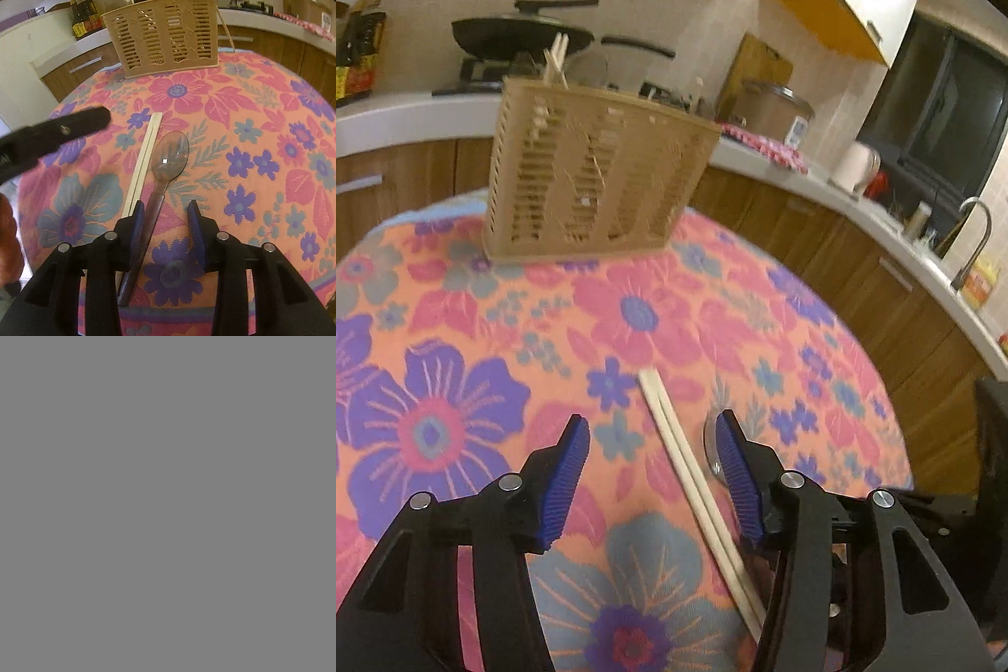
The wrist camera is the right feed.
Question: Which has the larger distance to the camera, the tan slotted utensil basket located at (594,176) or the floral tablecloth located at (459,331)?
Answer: tan slotted utensil basket

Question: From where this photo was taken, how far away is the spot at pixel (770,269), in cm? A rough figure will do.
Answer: 41

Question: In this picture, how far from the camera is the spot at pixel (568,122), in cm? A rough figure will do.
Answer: 17

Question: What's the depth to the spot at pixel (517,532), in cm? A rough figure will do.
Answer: 6

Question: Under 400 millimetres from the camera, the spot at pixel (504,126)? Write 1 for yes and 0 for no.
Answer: 1

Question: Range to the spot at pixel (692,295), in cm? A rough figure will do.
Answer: 29

